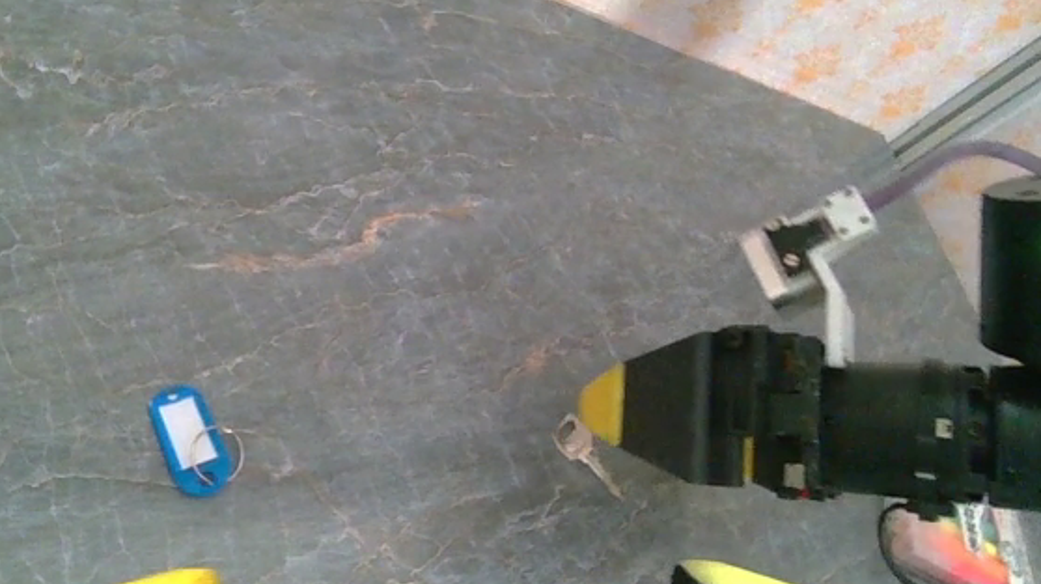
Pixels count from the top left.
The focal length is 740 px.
Prompt: Which direction, left or right as seen in the image, should the key at (566, 435) be nudged to get it farther from the tag at (185, 426)?
Response: right

Prompt: If someone pokes the right side of the tag at (185, 426) from the camera's perspective, does it slide closer or farther with respect to the key at (566, 435)?
Response: farther

